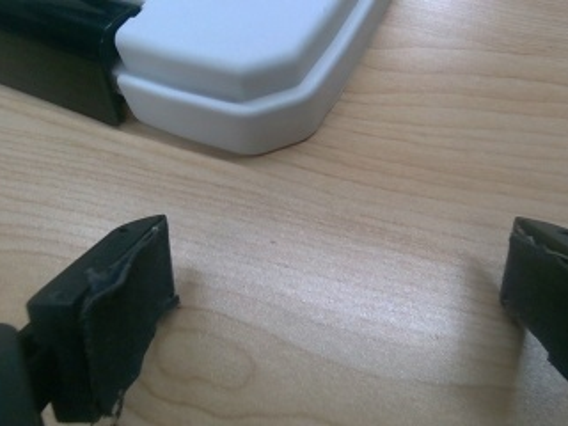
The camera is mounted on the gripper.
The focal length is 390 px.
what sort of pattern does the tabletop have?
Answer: it has a wavy wood grain pattern.
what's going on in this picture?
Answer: a robot gripper's two dark fingers are open over a light wooden surface, with a pale grey plastic object joined to a black piece near the top.
What is the depth value of point (7, 192) in cm? Answer in JSON.
Answer: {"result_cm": 12.1}
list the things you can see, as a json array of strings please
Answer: ["wooden surface", "pale grey plastic object", "black piece next to the grey object", "left gripper finger", "right gripper finger"]
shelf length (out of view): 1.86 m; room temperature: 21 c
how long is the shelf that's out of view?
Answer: the shelf is 1.86 m long.
What's the depth of the point at (41, 54) in this frame in cm? Answer in JSON.
Answer: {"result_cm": 12.0}
